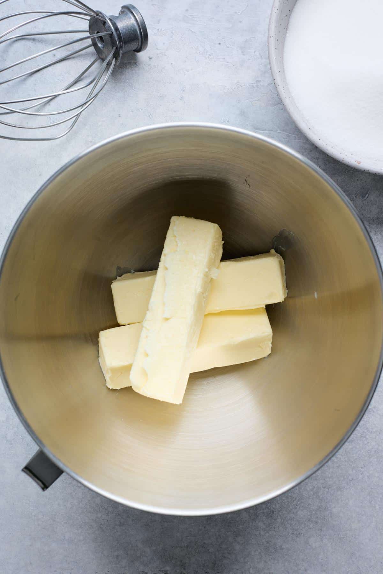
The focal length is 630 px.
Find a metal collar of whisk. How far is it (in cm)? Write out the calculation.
Position in the image: (119, 33)
Opposite edges: (91, 40), (146, 25)
Size in pixels = sqrt((146 - 91)^2 + (40 - 25)^2) = 57 px
Real size ≈ 3.8 cm
Depth = focal length * real size / size in pixels = 630 * 3.8 / 57 = 42.0 cm
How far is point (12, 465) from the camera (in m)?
0.449
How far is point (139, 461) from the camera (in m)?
0.389
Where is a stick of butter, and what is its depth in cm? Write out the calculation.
Position in the image: (177, 309)
Opposite edges: (153, 397), (199, 220)
Size in pixels = sqrt((199 - 153)^2 + (397 - 220)^2) = 183 px
Real size ≈ 11.6 cm
Depth = focal length * real size / size in pixels = 630 * 11.6 / 183 = 39.9 cm
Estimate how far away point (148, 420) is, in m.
0.409
